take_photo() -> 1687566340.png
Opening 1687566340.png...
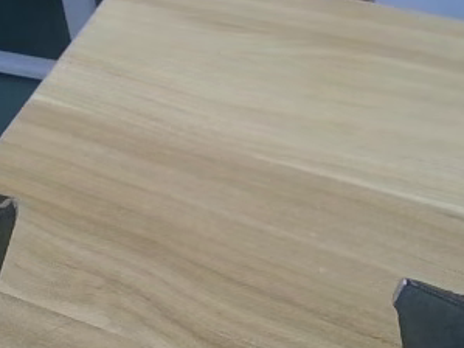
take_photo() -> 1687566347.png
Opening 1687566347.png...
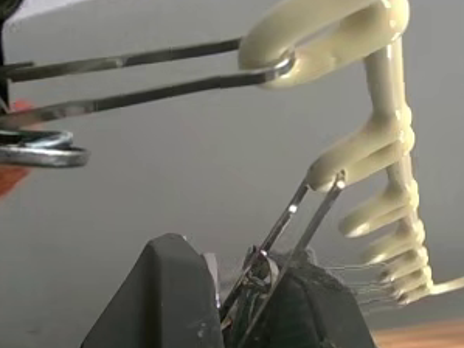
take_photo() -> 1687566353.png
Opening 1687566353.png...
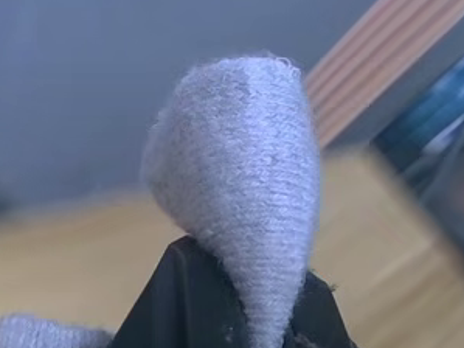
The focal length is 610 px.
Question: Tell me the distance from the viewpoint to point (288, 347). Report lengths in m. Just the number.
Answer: 0.068

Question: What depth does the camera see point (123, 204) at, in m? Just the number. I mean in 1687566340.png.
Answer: 0.253

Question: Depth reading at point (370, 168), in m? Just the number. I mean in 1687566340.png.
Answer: 0.251

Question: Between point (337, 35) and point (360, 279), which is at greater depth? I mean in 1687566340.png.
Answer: point (337, 35)

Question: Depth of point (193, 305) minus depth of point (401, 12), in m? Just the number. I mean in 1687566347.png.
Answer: -0.042

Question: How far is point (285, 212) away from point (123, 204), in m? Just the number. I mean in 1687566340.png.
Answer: 0.068

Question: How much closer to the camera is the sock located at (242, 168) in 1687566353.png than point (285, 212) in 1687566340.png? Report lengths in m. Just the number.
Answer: 0.162

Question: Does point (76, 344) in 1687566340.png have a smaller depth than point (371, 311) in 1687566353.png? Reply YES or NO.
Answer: YES

